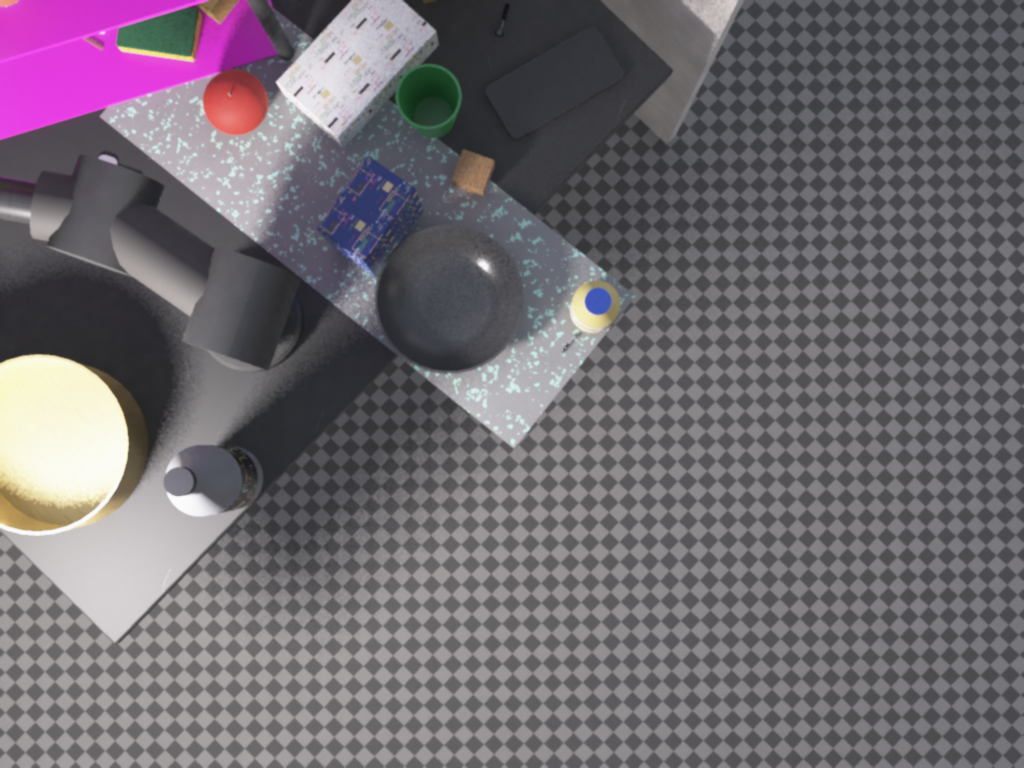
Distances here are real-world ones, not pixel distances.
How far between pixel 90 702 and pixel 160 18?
1200 millimetres

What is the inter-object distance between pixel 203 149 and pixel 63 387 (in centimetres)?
32.7

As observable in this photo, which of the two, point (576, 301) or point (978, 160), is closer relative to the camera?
point (576, 301)

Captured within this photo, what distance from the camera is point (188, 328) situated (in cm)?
162.2

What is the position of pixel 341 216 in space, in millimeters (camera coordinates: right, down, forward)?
(-186, -182, 1758)

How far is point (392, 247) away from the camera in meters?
1.879

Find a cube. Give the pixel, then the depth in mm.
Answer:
[473,172], 1886 mm

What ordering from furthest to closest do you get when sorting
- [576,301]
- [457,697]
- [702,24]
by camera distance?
[457,697]
[702,24]
[576,301]

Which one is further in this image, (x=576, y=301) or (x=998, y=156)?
(x=998, y=156)

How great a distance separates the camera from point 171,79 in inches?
75.71

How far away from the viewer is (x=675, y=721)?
2.593m

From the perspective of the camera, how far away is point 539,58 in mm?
1924

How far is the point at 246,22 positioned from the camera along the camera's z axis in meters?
1.926

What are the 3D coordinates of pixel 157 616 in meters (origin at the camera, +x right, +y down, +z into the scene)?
(-0.571, 0.374, 2.601)

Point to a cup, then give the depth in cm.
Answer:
[429, 99], 192.5 cm

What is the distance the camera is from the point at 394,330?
1.893 meters

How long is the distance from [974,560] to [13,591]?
155.0 cm

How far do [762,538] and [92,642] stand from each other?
1.092 metres

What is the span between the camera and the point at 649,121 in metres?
2.601
